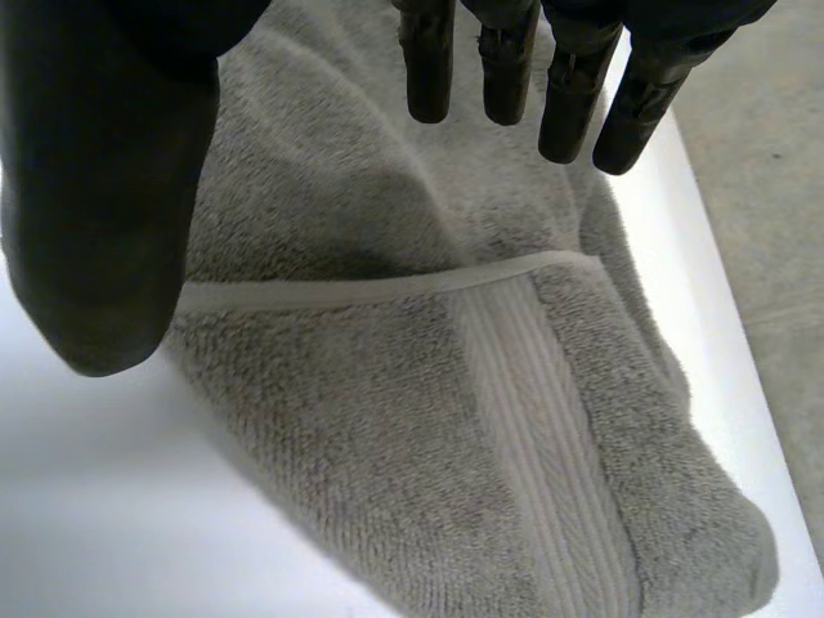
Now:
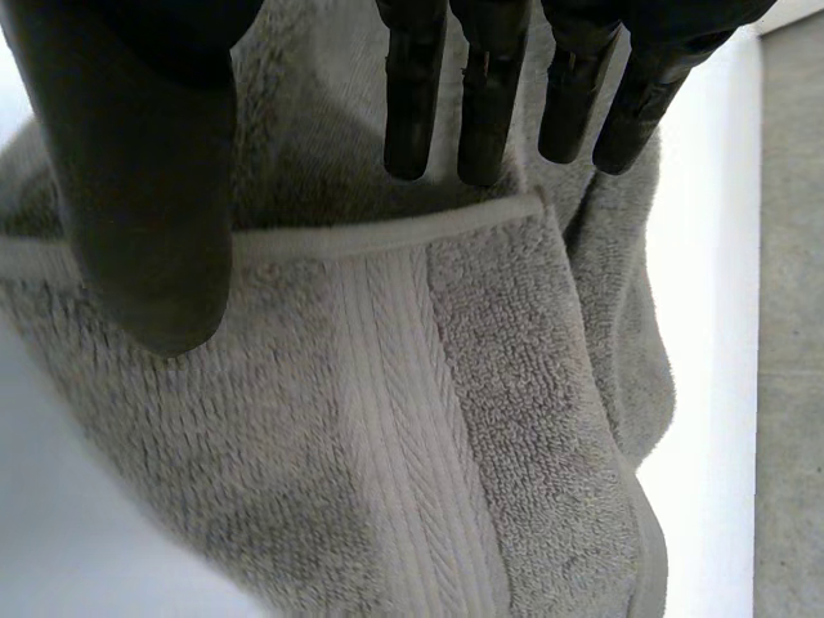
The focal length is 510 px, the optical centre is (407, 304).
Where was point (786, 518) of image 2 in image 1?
[811, 450]
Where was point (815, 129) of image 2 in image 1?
[717, 98]
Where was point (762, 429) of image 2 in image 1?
[763, 374]
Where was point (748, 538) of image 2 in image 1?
[786, 479]
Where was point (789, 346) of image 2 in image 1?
[761, 293]
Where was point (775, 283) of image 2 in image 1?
[730, 240]
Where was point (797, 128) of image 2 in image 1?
[702, 100]
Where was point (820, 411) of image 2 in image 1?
[807, 343]
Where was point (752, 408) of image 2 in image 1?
[748, 358]
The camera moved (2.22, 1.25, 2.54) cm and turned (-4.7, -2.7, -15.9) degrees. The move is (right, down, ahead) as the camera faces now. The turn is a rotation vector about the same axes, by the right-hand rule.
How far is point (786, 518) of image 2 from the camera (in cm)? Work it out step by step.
Same point in image 1: (811, 450)
Lens distortion: small
Without the rotation = (811, 450) rotated by (4.7, 2.7, 15.9) degrees = (788, 519)
Shift in x = 788 - 786 = 2 px, too small to triangulate
Depth ≈ 52.8 cm
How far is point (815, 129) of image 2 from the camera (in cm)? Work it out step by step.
Same point in image 1: (717, 98)
Lens distortion: small
Without the rotation = (717, 98) rotated by (4.7, 2.7, 15.9) degrees = (815, 144)
Shift in y = 144 - 129 = 15 px
Pixels from centre = 144 - 304 = -160 px
Depth = (focal length * move down - pixels from centre * move ahead) / shift = (510 * 1.25 - (-160) * 2.54) / 15 = (637.5 - (-406.4)) / 15 = 1043.9 / 15 = 69.6 cm
